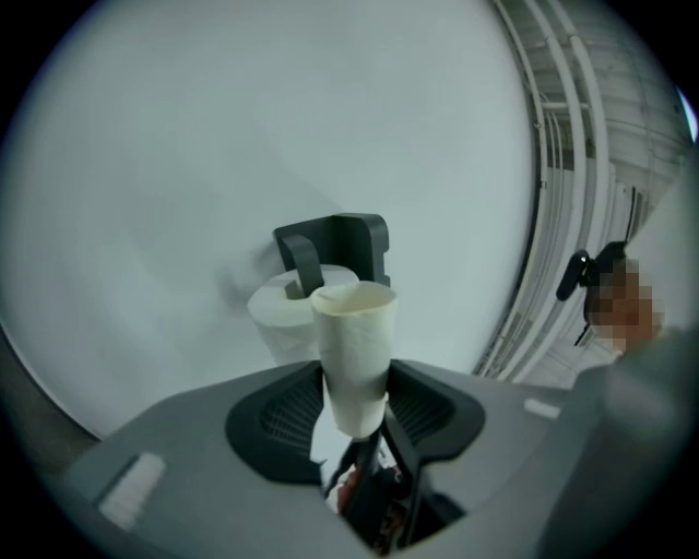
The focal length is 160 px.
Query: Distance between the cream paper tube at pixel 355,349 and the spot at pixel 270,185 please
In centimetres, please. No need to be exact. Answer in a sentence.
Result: The distance separating the cream paper tube at pixel 355,349 and the spot at pixel 270,185 is roughly 18 centimetres.
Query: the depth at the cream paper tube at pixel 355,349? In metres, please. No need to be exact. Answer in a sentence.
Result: Looking through the camera, the cream paper tube at pixel 355,349 is about 0.07 metres away.
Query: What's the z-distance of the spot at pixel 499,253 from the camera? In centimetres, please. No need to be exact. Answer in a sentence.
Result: The spot at pixel 499,253 is at a depth of 42 centimetres.
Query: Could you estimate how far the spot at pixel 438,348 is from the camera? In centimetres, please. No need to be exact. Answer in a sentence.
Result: The z-distance from the camera to the spot at pixel 438,348 is 42 centimetres.
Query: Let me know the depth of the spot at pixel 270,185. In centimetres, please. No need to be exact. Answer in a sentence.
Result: The camera is separated from the spot at pixel 270,185 by 16 centimetres.
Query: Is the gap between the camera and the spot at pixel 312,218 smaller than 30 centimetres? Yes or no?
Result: yes
